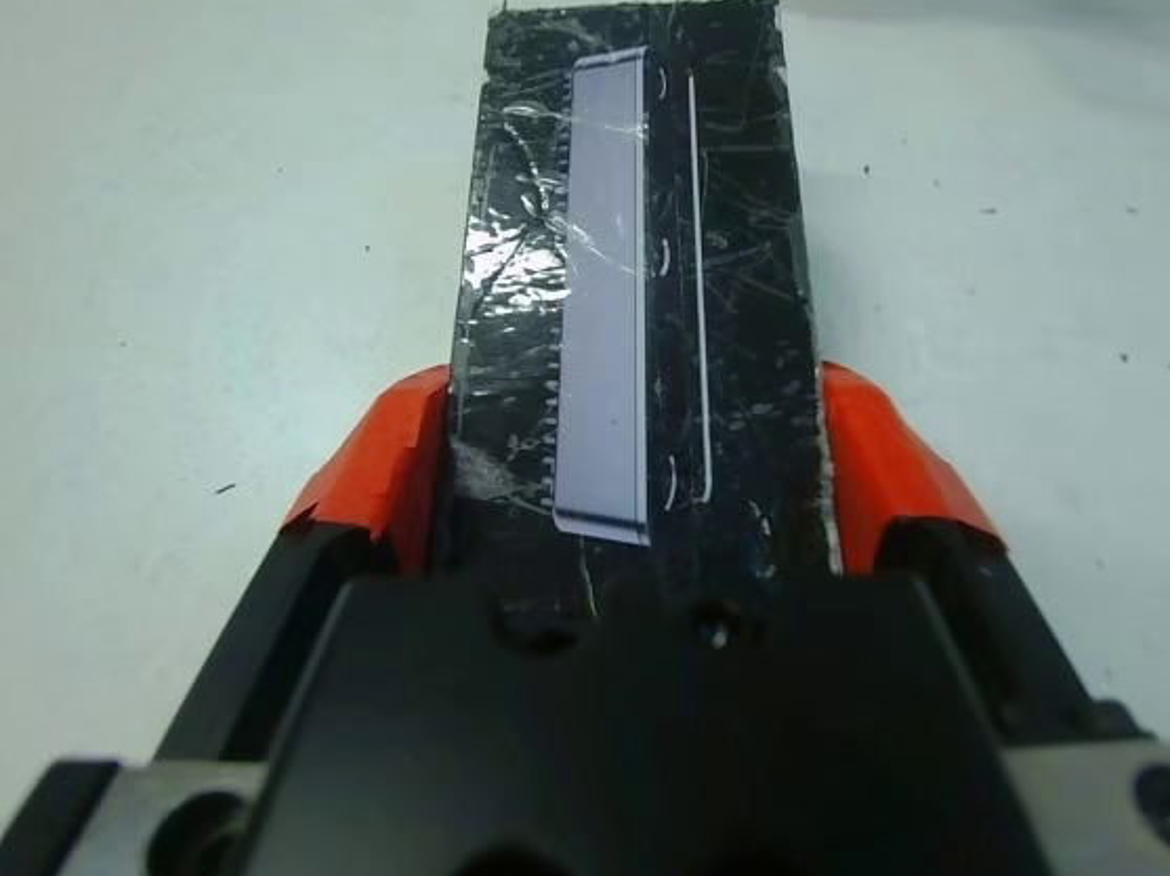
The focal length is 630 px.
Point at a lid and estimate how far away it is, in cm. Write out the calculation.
Position in the image: (633, 311)
Edges: (458, 321), (807, 289)
Size in pixels = sqrt((807 - 458)**2 + (321 - 289)**2) = 350 px
Real size ~ 6.0 cm
Distance = focal length * real size / size in pixels = 630 * 6.0 / 350 = 10.8 cm
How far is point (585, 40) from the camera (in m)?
0.127
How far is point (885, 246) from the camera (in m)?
0.144
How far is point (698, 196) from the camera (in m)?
0.113
